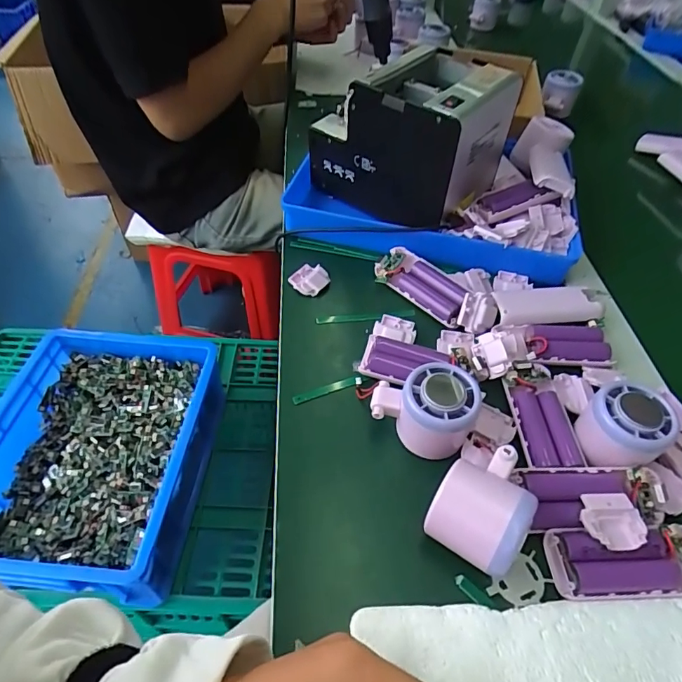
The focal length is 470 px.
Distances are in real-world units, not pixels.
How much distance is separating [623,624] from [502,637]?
0.074 meters

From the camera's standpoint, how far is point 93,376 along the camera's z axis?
692 mm

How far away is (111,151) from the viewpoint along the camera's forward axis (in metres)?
0.736

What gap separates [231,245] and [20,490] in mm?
484

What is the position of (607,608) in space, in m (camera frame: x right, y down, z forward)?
(0.162, 0.163, 0.286)

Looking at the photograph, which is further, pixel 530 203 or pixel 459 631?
pixel 530 203

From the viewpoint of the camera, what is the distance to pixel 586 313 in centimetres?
44.2

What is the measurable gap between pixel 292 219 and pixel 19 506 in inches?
19.93

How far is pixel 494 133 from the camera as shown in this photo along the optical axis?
47.3 cm

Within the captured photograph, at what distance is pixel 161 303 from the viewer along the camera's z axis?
1207mm

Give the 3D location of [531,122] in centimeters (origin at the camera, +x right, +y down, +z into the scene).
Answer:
(22.7, -26.1, 55.9)

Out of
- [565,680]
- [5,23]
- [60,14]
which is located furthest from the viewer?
[5,23]

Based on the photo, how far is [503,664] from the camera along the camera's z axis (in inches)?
10.49

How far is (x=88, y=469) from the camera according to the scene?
0.627 m

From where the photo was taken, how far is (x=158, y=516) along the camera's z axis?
0.565 m

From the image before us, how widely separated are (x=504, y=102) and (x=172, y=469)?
569 mm

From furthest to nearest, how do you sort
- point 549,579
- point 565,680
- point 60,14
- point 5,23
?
1. point 5,23
2. point 60,14
3. point 549,579
4. point 565,680

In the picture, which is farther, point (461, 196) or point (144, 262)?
point (144, 262)

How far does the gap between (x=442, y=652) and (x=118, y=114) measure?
0.747 meters

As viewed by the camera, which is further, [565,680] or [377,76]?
[377,76]

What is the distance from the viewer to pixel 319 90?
72.8 centimetres

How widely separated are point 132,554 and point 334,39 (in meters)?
0.793

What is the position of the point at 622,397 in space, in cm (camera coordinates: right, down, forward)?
(20.3, 4.1, 33.8)
